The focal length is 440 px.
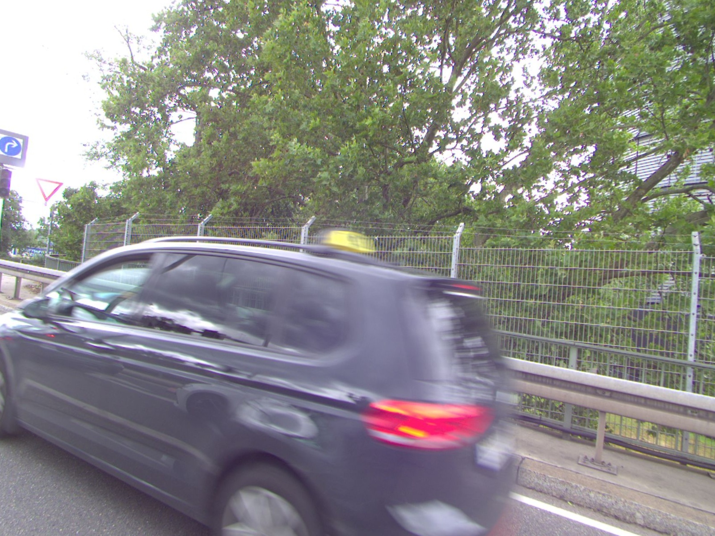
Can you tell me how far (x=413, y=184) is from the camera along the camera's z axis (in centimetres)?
774

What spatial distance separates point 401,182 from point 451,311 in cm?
594

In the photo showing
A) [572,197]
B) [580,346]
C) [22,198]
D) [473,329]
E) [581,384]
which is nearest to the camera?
[473,329]

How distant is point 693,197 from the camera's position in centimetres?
733

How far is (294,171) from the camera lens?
905 centimetres

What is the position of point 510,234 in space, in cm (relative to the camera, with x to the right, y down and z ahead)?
(233, -50, 678)

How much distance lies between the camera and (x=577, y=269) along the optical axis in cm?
547

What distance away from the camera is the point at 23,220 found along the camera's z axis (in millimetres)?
44284

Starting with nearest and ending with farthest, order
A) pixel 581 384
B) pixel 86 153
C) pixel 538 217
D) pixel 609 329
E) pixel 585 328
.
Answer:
pixel 581 384
pixel 609 329
pixel 585 328
pixel 538 217
pixel 86 153

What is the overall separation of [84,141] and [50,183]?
566 centimetres

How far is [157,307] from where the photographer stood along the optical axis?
3035mm

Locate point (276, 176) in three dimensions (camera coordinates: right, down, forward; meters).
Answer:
(-1.59, -1.72, 8.67)

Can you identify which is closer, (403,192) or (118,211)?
(403,192)

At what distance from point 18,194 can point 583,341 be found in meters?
53.4

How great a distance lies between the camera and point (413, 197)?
330 inches

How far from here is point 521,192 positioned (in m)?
6.81

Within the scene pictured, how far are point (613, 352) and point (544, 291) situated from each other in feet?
4.30

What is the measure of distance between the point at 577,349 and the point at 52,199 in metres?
16.5

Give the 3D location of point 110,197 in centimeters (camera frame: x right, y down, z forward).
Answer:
(-990, -273, 1761)

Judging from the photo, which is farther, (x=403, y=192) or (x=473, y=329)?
(x=403, y=192)

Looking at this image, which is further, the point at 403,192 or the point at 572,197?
the point at 572,197

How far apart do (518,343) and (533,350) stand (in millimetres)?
157

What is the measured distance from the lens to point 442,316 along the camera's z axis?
1787 mm
